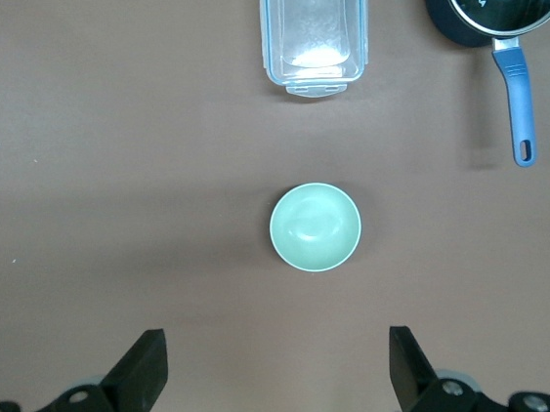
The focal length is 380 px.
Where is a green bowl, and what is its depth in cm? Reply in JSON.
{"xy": [315, 220], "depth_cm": 60.6}
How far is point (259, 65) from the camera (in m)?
0.568
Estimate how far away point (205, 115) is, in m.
0.577
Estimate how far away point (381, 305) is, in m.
0.636
